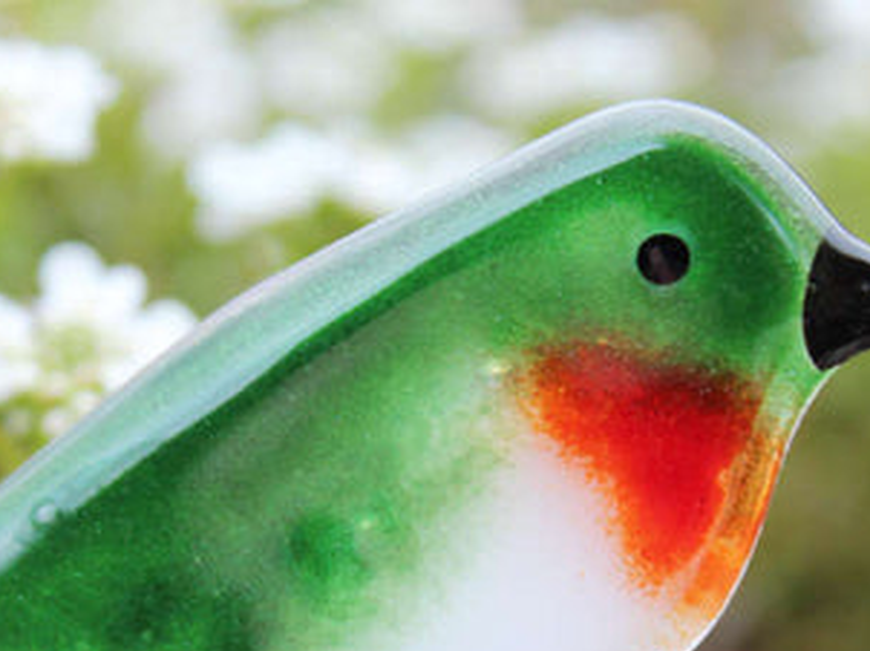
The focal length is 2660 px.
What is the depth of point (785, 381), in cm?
22.9
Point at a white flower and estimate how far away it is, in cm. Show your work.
Position in the image: (329, 171)
Opposite edges: (194, 194), (508, 142)
Span in the image = √((508 − 194)² + (194 − 142)²) = 318 px
Physical span ≈ 3.6 cm
Distance from the camera = focal length × physical span / span in the image = 2660 × 3.6 / 318 = 30.1 cm
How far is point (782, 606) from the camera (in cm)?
42.6
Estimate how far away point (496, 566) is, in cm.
22.6
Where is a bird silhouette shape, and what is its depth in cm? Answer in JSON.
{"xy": [387, 505], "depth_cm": 22.6}
